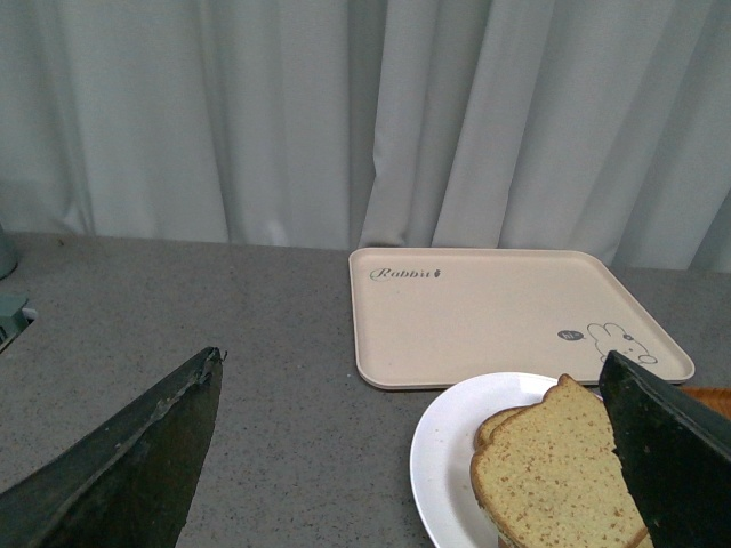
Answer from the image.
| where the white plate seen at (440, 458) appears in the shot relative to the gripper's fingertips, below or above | below |
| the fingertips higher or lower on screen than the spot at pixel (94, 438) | higher |
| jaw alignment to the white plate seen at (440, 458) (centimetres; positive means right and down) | +5.2, +24.7 |
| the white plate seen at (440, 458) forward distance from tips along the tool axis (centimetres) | 17.2 |
